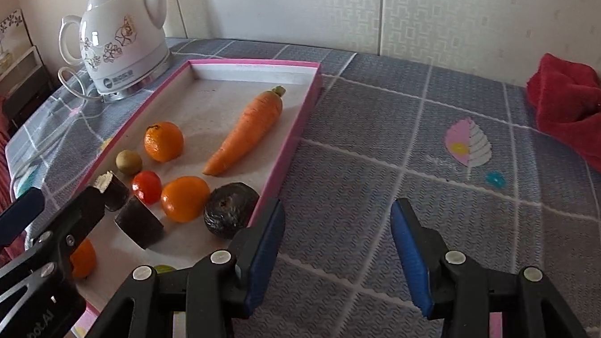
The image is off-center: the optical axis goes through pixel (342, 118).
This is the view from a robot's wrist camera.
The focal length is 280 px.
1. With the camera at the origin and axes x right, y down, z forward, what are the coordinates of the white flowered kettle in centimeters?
(-30.1, -11.7, 28.7)
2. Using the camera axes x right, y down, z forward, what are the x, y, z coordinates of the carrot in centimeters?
(-6.7, -1.7, 24.1)
